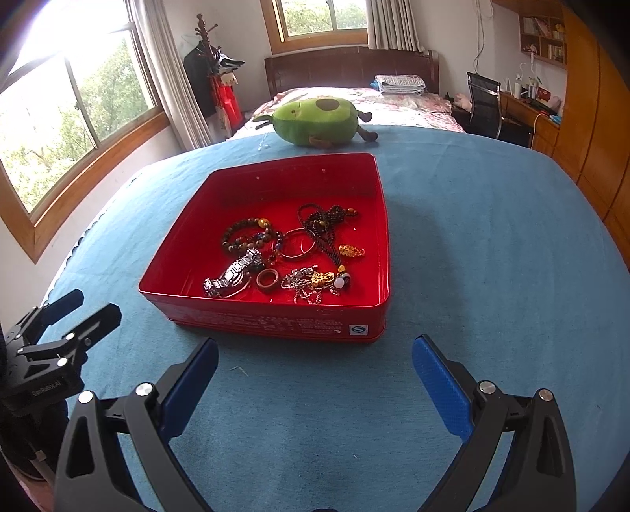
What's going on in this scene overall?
A robot or hand-held gripper is facing an open box of jewelry on a surface covered in blue fabric. A plush toy lies behind the box, and further back there is a bed, a desk area with a chair, and a coat stand. Daylight comes in through windows with trees outside.
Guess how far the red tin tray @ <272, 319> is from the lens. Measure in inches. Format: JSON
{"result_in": 7.5}
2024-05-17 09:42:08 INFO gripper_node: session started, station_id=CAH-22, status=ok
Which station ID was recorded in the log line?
CAH-22
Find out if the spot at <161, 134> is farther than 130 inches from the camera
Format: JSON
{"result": false}
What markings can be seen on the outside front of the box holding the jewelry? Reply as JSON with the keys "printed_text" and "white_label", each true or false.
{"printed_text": true, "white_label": true}
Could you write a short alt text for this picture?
A red box of bracelets, a watch and other jewelry sits on a blue-covered surface in a bedroom, with gripper jaws in the foreground.
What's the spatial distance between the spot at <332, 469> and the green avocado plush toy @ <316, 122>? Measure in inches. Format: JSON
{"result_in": 20.5}
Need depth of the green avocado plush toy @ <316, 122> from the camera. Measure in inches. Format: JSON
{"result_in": 16.3}
